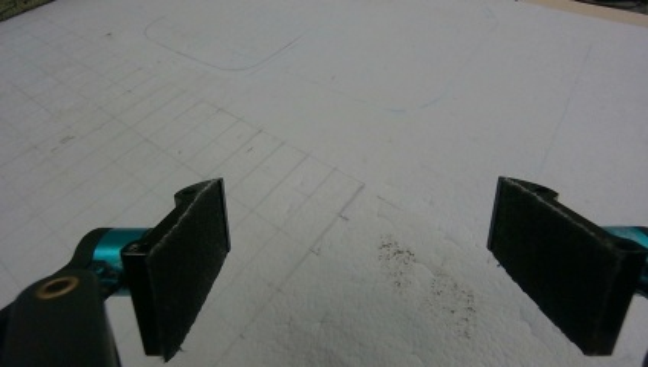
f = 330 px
Which one is less deep in the scene, pixel <424, 320> or pixel <66, 152>? Return JSON. -> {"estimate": "pixel <424, 320>"}
Estimate how far from the lens pixel <71, 80> is. (in centimeters) Return JSON. -> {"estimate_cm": 27}
What's the z-distance of pixel <370, 237> from the camera (centimeters)? Return JSON. -> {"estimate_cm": 16}
So which is further, pixel <598, 28> or pixel <257, 161>? Return JSON. -> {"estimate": "pixel <598, 28>"}
